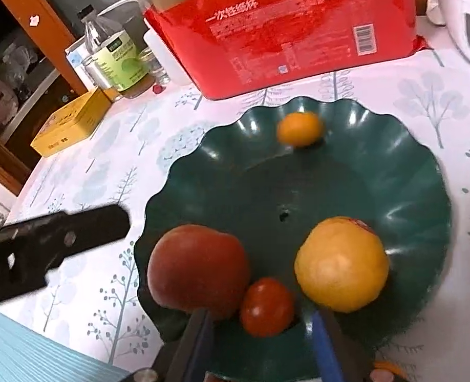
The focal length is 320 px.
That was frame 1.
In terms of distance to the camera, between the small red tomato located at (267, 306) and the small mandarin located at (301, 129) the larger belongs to the small mandarin.
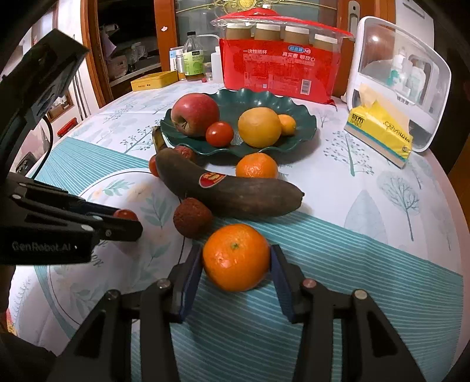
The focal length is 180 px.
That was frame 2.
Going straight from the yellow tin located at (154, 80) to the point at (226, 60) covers 307 millimeters.
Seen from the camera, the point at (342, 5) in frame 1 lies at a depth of 263 millimeters.
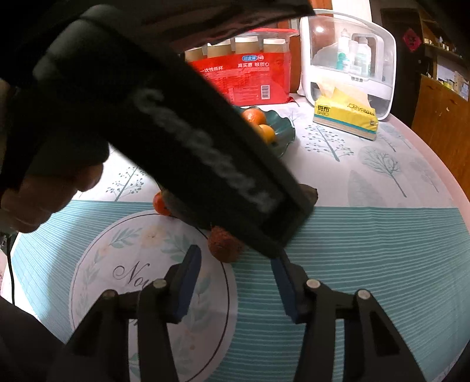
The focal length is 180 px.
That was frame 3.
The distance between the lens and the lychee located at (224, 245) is 131 millimeters.
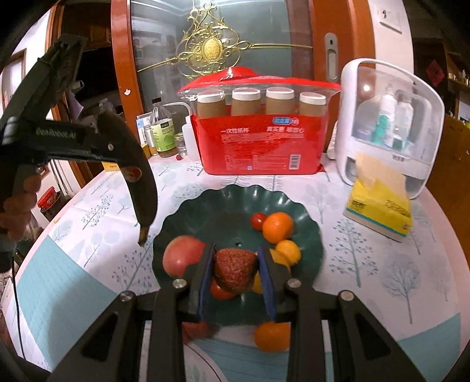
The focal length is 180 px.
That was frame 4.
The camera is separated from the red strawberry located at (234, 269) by 99 millimeters.
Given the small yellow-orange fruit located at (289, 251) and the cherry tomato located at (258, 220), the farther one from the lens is the cherry tomato.
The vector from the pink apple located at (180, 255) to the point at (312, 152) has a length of 325 millimeters.
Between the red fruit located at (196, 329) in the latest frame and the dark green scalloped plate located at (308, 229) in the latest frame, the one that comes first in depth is the red fruit.
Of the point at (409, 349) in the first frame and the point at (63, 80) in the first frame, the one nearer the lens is the point at (409, 349) in the first frame.
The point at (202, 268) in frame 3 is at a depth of 146 millimeters.
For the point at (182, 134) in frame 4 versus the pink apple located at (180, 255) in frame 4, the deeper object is the point at (182, 134) in frame 4.
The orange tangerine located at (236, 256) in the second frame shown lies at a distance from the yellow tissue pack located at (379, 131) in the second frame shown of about 309 millimeters.
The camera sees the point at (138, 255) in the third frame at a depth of 159 millimeters.
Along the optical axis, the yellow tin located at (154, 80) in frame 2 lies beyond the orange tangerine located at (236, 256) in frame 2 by 375 millimeters.
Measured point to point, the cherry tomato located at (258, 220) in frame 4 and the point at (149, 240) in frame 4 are 187 millimeters apart.
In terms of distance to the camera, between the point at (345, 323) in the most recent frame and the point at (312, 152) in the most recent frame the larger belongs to the point at (312, 152) in the most recent frame.
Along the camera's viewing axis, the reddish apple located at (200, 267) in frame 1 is 171 millimeters out.
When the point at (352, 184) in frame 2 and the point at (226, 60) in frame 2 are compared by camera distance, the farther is the point at (226, 60) in frame 2.
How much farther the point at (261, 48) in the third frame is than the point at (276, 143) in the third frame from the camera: 58 millimeters.
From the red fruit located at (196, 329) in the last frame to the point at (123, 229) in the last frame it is 255 millimeters.
